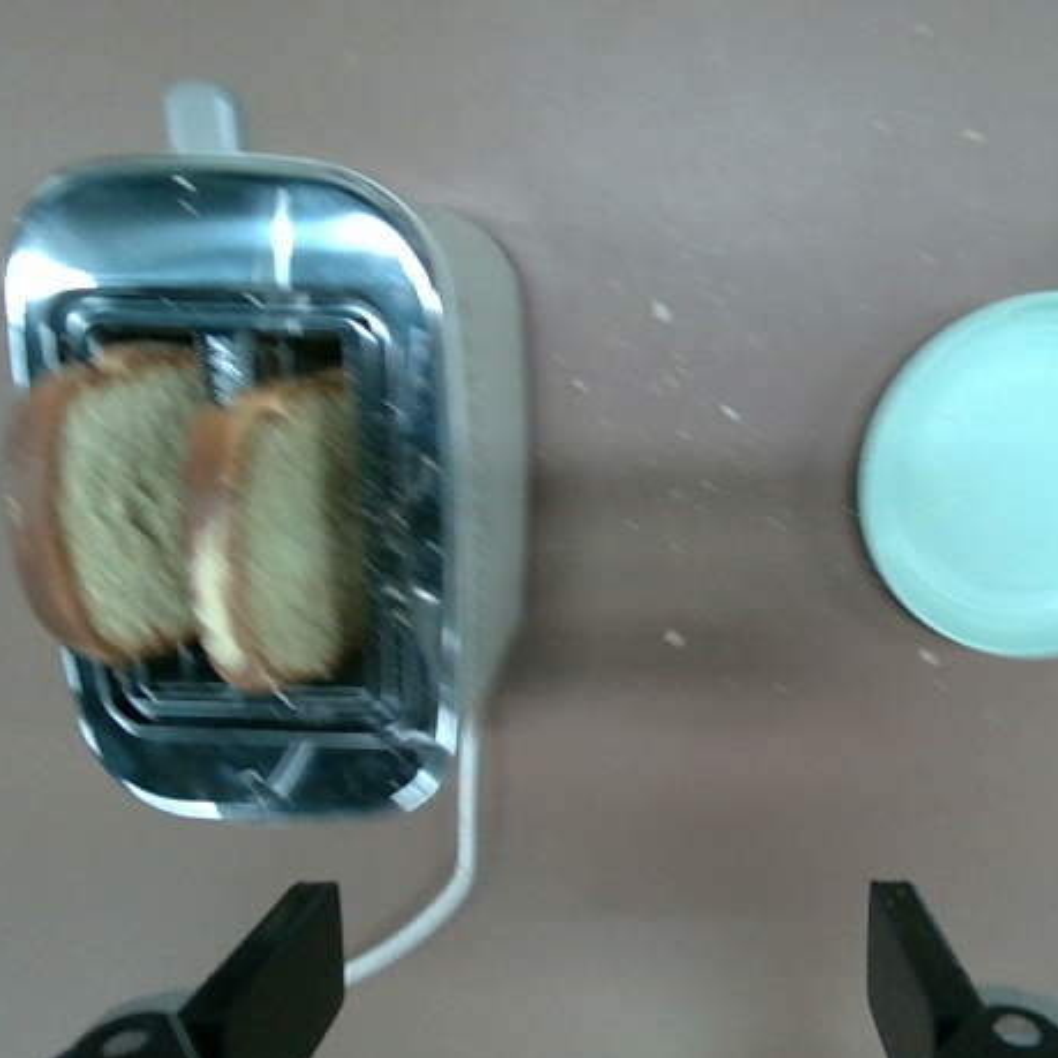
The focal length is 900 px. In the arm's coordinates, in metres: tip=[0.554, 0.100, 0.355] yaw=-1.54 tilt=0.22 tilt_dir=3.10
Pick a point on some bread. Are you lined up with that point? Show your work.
Bread: pixel (100, 432)
Spot straight below the gripper: (654, 484)
Offset right in the image ≈ -0.171 m
Offset up in the image ≈ 0.066 m
Image right, in the arm's axes = (cos(yaw), sin(yaw)) = (cos(-1.54), sin(-1.54)) = (0.031, -1.000)
Image up, in the arm's axes = (-sin(yaw), cos(yaw)) = (1.000, 0.031)
Move = offset right · image right + offset up · image up = -0.171 · (0.031, -1.000) + 0.066 · (1.000, 0.031) = (0.061, 0.173) m
Target = tip + move = (0.554, 0.100) + (0.061, 0.173) = (0.615, 0.273) m
Distance to move = √(0.061² + 0.173²) = 0.183 m
Lined up (within 0.02 m)? 0.183 ≥ 0.02, so no
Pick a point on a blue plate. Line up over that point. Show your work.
Blue plate: pixel (1049, 473)
Spot straight below the gripper: (654, 484)
Offset right in the image ≈ 0.218 m
Offset up in the image ≈ 0.002 m
Image right, in the arm's axes = (cos(yaw), sin(yaw)) = (cos(-1.54), sin(-1.54)) = (0.031, -1.000)
Image up, in the arm's axes = (-sin(yaw), cos(yaw)) = (1.000, 0.031)
Move = offset right · image right + offset up · image up = 0.218 · (0.031, -1.000) + 0.002 · (1.000, 0.031) = (0.009, -0.218) m
Target = tip + move = (0.554, 0.100) + (0.009, -0.218) = (0.563, -0.118) m
Distance to move = √(0.009² + (-0.218)²) = 0.218 m
Lined up already (within 0.02 m)? 0.218 ≥ 0.02, so no
